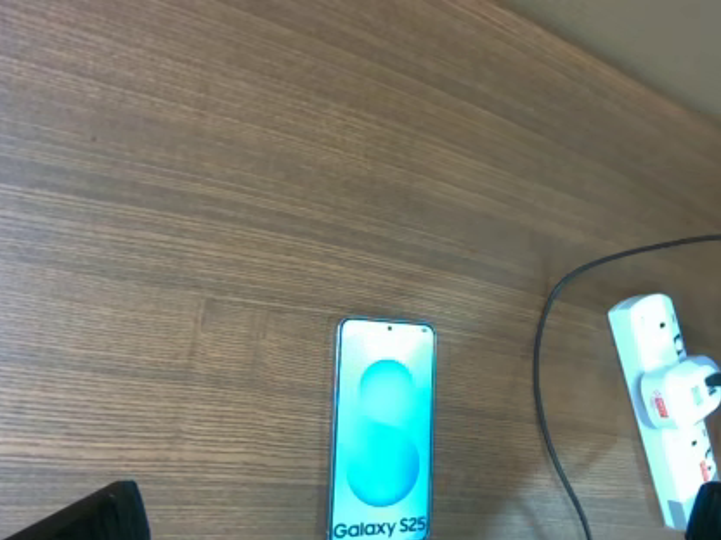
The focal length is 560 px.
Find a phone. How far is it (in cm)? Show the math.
Position in the image: (382, 433)
Edge pixels: (332, 433), (433, 436)
Span in pixels = sqrt((433 - 332)**2 + (436 - 433)**2) = 101 px
Physical span ~ 6.9 cm
Depth = focal length * physical span / span in pixels = 560 * 6.9 / 101 = 38.3 cm
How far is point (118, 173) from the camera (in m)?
0.314
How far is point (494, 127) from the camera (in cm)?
44.7
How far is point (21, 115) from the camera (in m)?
0.295
